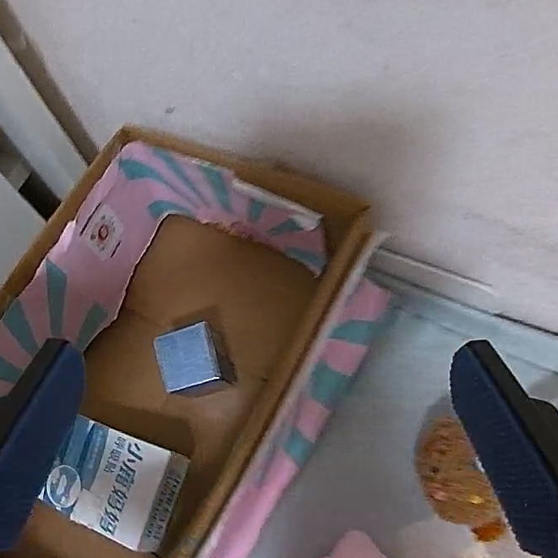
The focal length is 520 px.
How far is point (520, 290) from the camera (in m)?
0.25
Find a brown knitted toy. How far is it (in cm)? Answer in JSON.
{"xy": [445, 465], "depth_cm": 24.0}
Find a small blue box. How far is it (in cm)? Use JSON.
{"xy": [189, 359], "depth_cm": 29.8}
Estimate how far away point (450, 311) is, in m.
0.29
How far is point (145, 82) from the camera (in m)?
0.26
